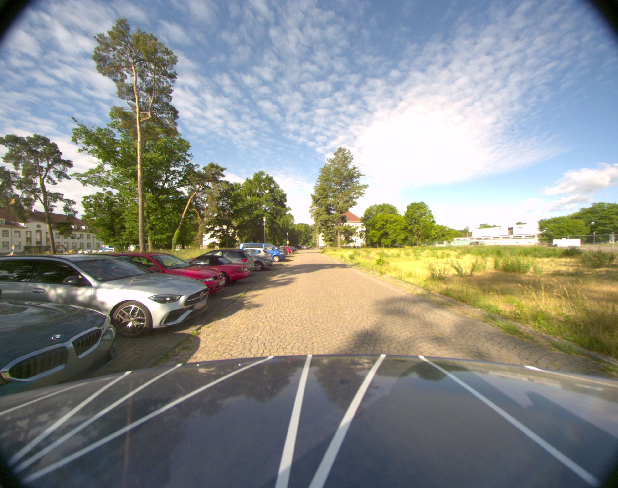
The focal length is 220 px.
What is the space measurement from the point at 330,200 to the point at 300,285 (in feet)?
178

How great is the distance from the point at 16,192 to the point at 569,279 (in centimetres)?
6629

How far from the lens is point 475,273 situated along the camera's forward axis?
8.96 meters

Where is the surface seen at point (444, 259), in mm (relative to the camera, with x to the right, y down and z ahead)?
(12326, 1231, 19956)

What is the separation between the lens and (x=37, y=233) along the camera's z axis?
77455mm

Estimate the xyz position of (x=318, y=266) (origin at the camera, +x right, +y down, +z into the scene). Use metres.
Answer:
(0.63, 1.54, 16.38)

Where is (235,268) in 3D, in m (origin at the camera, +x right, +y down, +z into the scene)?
(-3.07, 0.91, 8.87)

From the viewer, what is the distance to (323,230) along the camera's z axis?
207 ft

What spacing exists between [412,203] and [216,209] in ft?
148

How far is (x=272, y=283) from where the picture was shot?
9.95 m

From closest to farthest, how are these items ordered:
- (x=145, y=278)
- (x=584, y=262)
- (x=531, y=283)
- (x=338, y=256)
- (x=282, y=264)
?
(x=145, y=278) → (x=531, y=283) → (x=584, y=262) → (x=282, y=264) → (x=338, y=256)

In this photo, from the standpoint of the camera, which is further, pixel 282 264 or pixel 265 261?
pixel 282 264

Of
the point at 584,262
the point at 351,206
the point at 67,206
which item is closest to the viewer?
the point at 584,262

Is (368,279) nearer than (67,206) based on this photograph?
Yes

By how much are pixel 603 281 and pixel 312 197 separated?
197ft

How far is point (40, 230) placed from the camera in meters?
78.7

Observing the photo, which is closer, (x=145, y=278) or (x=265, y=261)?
(x=145, y=278)

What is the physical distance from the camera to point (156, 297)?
4.07m

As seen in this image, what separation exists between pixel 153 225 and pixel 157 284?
45823 millimetres

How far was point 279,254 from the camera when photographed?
2212cm

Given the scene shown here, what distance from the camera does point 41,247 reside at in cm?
7919

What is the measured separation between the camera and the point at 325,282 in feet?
31.8

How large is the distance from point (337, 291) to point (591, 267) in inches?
522
